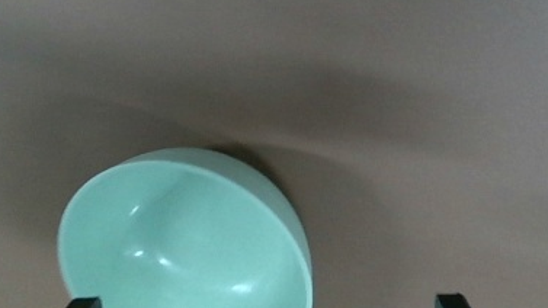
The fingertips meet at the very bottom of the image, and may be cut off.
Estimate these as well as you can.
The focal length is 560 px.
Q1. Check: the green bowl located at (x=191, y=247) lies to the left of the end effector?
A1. Yes

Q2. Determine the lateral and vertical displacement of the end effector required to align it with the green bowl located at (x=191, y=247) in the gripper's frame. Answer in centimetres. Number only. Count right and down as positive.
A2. [-5.9, 5.1]

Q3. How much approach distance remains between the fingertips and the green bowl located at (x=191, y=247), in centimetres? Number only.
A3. 17.1

